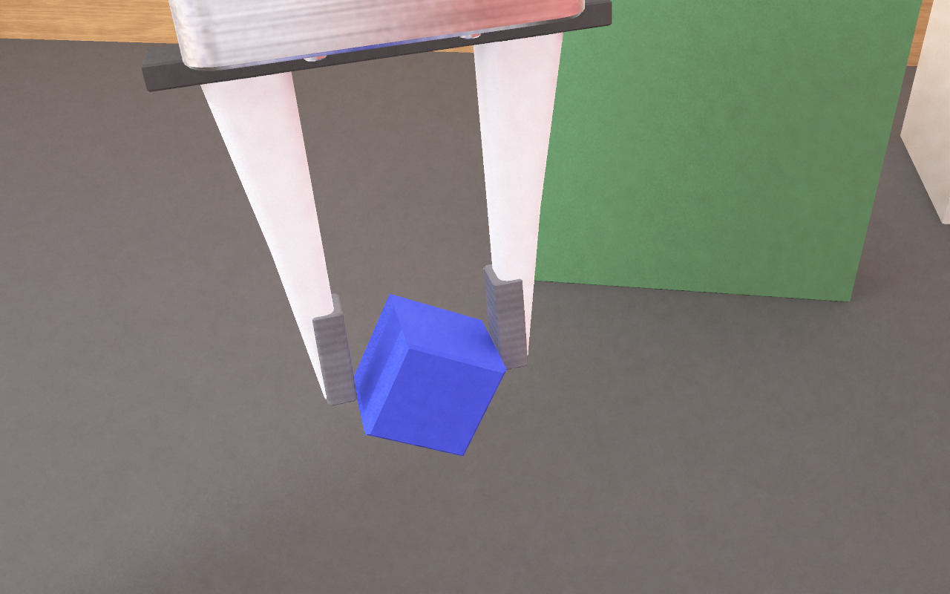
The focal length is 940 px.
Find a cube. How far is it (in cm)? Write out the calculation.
Pixel: (427, 376)
Opposite edges: (409, 444), (448, 310)
Size in the image = sqrt((448 - 409)^2 + (444 - 310)^2) = 140 px
True size: about 4.0 cm
Distance from the camera = focal length * true size / size in the image = 940 * 4.0 / 140 = 26.9 cm
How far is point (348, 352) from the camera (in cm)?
24.9
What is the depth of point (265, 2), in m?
0.187
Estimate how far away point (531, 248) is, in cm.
24.7
